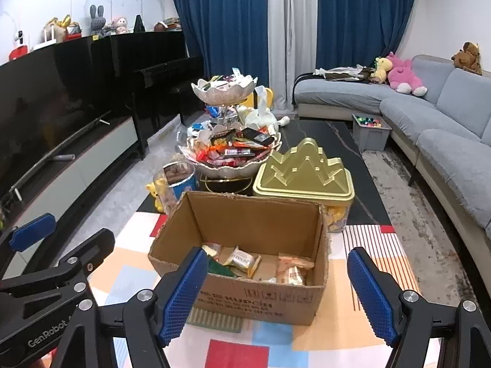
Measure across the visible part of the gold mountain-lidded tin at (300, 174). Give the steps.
Real size: about 19.2 cm
Edges: (267, 159), (353, 200)
Size in pixels = sqrt((353 - 267)^2 + (200 - 159)^2) = 95 px
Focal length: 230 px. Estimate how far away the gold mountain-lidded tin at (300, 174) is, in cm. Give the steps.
Depth = focal length * real size / size in pixels = 230 * 19.2 / 95 = 46.5 cm
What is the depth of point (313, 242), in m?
0.40
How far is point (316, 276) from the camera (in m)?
0.32
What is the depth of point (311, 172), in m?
0.43
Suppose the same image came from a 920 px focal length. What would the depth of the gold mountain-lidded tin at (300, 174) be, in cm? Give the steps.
Depth = focal length * real size / size in pixels = 920 * 19.2 / 95 = 185.9 cm
